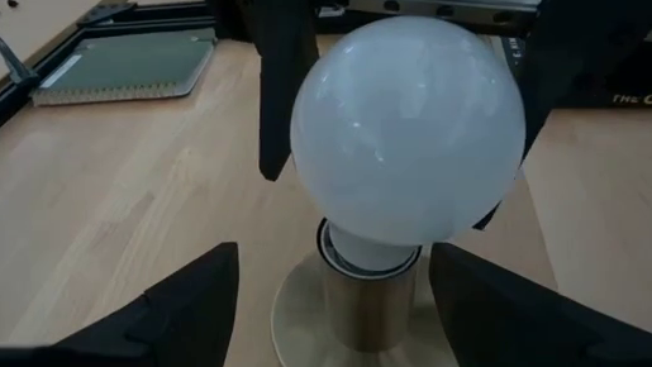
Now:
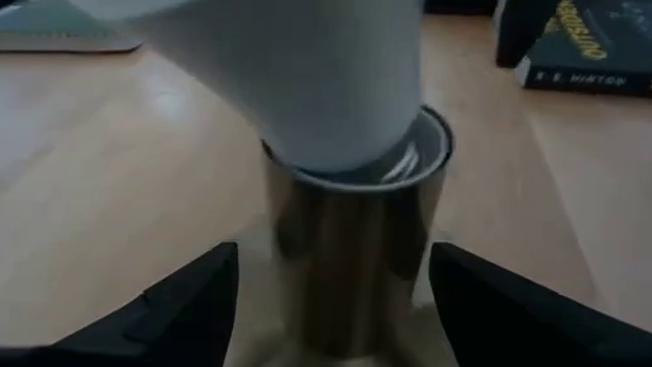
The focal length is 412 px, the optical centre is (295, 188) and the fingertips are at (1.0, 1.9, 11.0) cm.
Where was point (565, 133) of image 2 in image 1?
[545, 156]
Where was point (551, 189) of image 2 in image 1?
[531, 206]
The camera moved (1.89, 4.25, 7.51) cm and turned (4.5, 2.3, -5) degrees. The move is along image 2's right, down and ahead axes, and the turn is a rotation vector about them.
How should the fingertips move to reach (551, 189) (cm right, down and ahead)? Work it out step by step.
Same point in image 1: (531, 206)
Lens distortion: small
With the camera's turn undone = (531, 206) rotated by (-4.5, -2.3, 5) degrees = (508, 257)
Parallax in y = 257 - 189 = 68 px
Pixels from centre = 257 - 188 = 69 px
Depth = (focal length * move down - pixels from centre * move ahead) / parallax = (412 * 4.25 - 69 * 7.51) / 68 = (1751 - 518.19) / 68 = 1232.81 / 68 = 18.1 cm
Right of the camera ≈ 11.4 cm
Down from the camera ≈ 0.0 cm
Offset = (right, down, depth) - fingertips = (11.4, 0.0, 18.1) - (1.0, 1.9, 11.0) = (10.4, -1.9, 7.1) cm
Between the fingers? no
